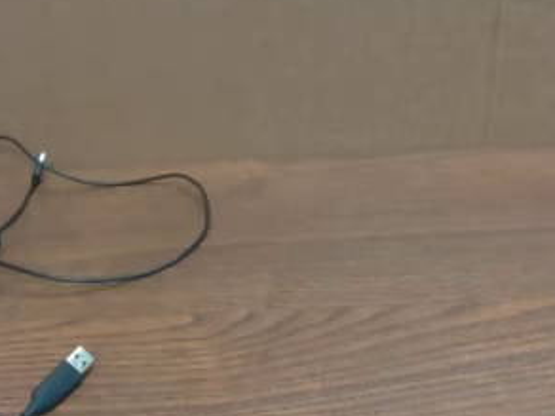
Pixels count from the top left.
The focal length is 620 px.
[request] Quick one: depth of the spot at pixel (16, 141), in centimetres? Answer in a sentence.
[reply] Looking through the camera, the spot at pixel (16, 141) is about 63.4 centimetres away.
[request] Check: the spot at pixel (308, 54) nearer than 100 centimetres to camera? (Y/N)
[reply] Y
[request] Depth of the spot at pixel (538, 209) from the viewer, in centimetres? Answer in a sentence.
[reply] The spot at pixel (538, 209) is at a depth of 48.4 centimetres.
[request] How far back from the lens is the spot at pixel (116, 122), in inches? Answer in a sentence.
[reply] Looking through the camera, the spot at pixel (116, 122) is about 24.4 inches away.
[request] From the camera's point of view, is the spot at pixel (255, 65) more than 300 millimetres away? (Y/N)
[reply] Y
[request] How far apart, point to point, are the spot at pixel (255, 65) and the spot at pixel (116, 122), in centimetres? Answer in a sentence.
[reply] The direct distance between the spot at pixel (255, 65) and the spot at pixel (116, 122) works out to 14.8 centimetres.
